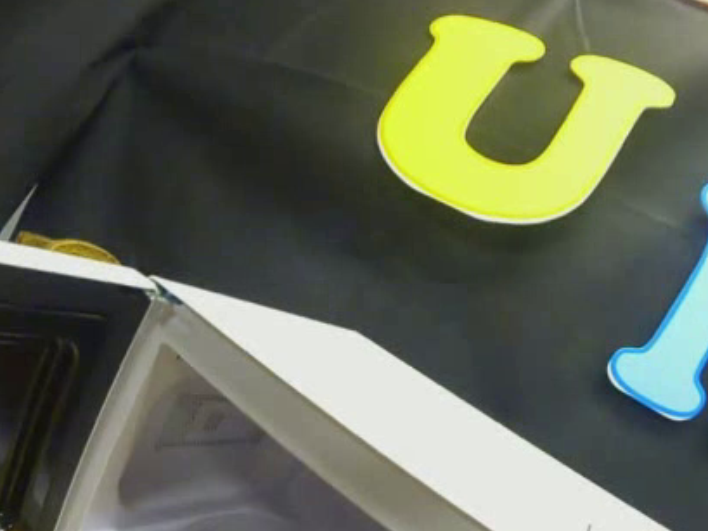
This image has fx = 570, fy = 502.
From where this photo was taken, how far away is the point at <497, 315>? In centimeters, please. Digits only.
58.2
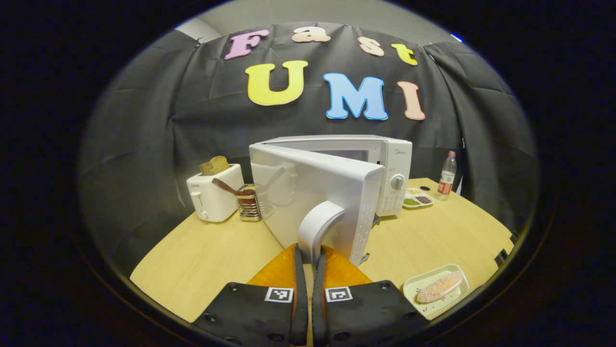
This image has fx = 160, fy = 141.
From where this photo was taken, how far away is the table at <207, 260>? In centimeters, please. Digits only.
27.2
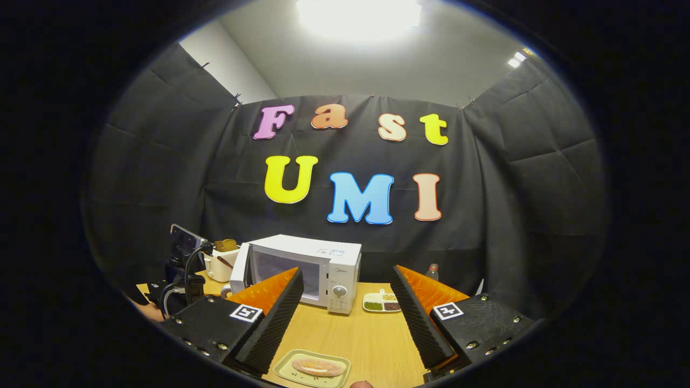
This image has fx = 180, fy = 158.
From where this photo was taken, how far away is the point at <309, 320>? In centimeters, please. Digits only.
40.6
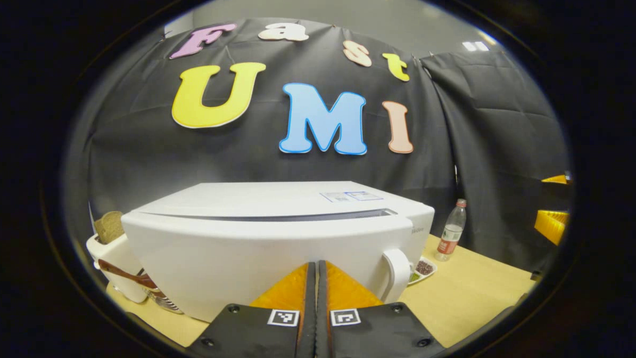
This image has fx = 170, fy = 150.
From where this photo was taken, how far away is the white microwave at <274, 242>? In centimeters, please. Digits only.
12.8
